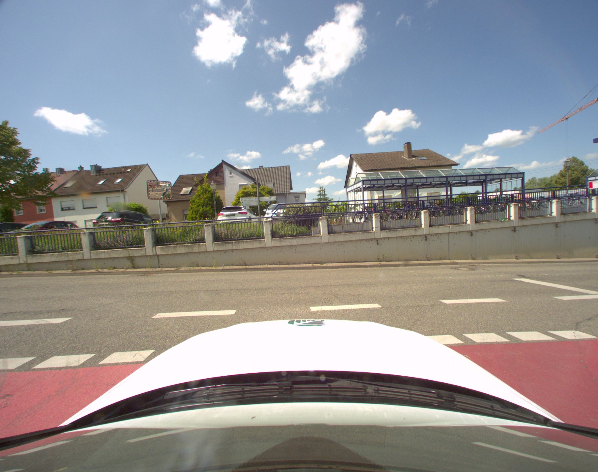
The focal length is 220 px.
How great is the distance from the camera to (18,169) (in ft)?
39.2

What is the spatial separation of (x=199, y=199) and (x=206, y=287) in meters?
21.3

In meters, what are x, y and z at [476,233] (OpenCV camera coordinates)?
(8.87, -0.08, 11.47)

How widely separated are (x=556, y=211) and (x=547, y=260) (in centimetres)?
278

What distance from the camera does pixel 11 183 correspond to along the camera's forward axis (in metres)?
13.6

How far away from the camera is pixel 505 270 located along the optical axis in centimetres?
922

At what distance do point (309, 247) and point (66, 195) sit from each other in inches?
1583

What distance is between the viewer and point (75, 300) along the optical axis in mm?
5427

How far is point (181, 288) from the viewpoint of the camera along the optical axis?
6.54 metres

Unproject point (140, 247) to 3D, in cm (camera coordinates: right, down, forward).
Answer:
(-728, 57, 1004)

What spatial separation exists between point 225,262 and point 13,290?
6170 millimetres

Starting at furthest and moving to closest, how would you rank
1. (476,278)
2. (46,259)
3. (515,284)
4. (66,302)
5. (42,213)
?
(42,213) → (46,259) → (476,278) → (515,284) → (66,302)

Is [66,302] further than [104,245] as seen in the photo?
No

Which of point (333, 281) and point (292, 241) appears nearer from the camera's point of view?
point (333, 281)

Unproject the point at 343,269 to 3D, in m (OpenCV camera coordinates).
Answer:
(1.75, 1.49, 9.80)

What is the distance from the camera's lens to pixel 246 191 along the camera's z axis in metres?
23.7

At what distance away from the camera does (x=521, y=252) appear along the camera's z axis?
1188cm

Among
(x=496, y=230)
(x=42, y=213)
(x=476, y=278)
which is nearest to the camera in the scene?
(x=476, y=278)

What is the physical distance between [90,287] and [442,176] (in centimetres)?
1745

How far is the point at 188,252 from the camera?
975cm

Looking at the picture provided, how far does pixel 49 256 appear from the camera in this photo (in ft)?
31.1

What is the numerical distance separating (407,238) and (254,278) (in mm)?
7628

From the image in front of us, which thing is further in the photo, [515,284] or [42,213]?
[42,213]
